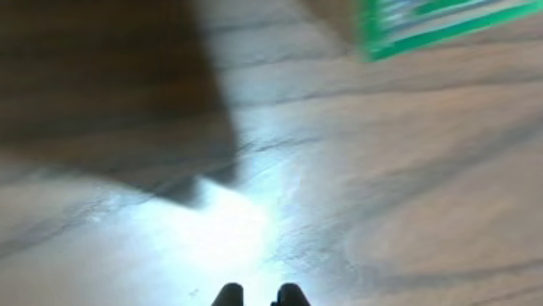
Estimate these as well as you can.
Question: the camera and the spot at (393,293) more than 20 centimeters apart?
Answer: no

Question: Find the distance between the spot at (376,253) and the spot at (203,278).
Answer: 4.9 centimeters

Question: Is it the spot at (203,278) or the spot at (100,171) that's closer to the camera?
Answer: the spot at (100,171)

